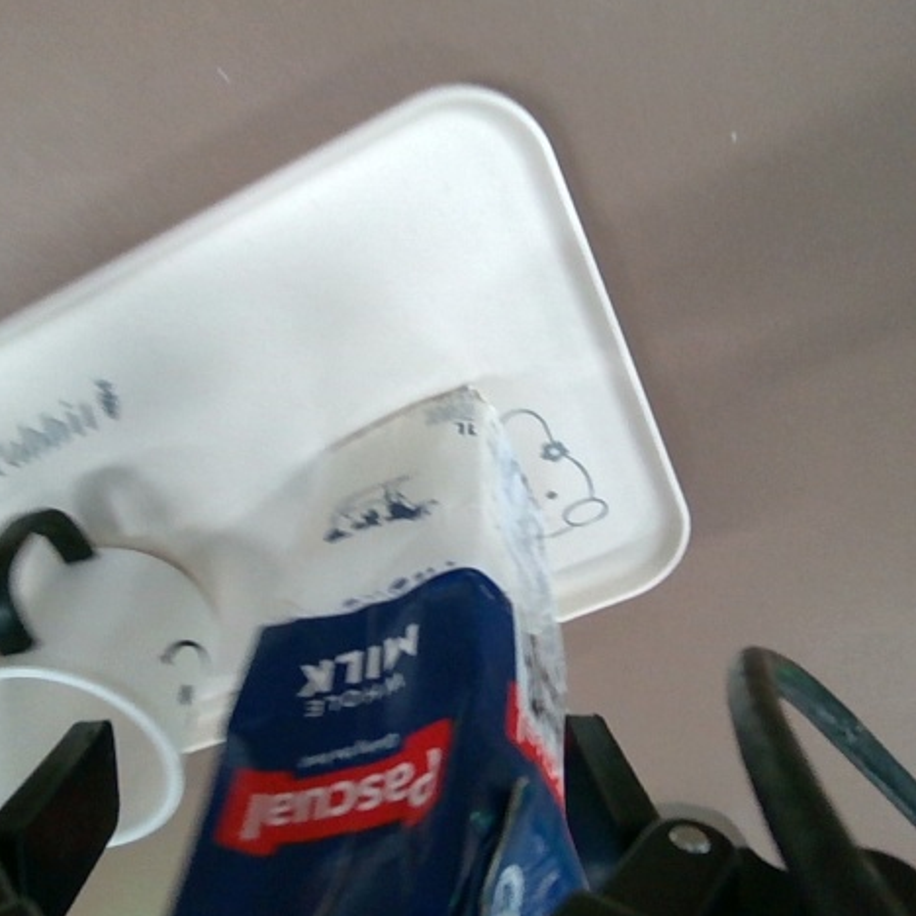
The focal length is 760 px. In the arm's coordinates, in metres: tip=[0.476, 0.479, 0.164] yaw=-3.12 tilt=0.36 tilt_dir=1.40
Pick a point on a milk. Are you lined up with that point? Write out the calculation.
Milk: pixel (386, 746)
Spot straight below the gripper: (340, 728)
Error right in the image: about 0.010 m
Error up in the image: about 0.010 m (measured parallel to the ground, though from here the point appears below the landing spot)
Image right, in the arm's axes = (cos(yaw), sin(yaw)) = (cos(-3.12), sin(-3.12)) = (-1.000, -0.022)
Image up, in the arm's axes = (-sin(yaw), cos(yaw)) = (0.022, -1.000)
Move = error right * image right + error up * image up = 0.010 * (-1.000, -0.022) + 0.010 * (0.022, -1.000) = (-0.010, -0.010) m
Goal = tip + move = (0.476, 0.479) + (-0.010, -0.010) = (0.466, 0.469) m
Length of the move = sqrt((-0.010)^2 + (-0.010)^2) = 0.014 m
Lined up (within 0.02 m)? 0.014 < 0.02, so yes
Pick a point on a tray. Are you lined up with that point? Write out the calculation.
Tray: pixel (349, 274)
Spot straight below the gripper: (340, 728)
Error right in the image: about -0.014 m
Error up in the image: about 0.060 m
Image right, in the arm's axes = (cos(yaw), sin(yaw)) = (cos(-3.12), sin(-3.12)) = (-1.000, -0.022)
Image up, in the arm's axes = (-sin(yaw), cos(yaw)) = (0.022, -1.000)
Move = error right * image right + error up * image up = -0.014 * (-1.000, -0.022) + 0.060 * (0.022, -1.000) = (0.015, -0.060) m
Goal = tip + move = (0.476, 0.479) + (0.015, -0.060) = (0.491, 0.419) m
Length of the move = sqrt(0.015^2 + (-0.060)^2) = 0.062 m
Lined up (within 0.02 m)? 0.062 >= 0.02, so no
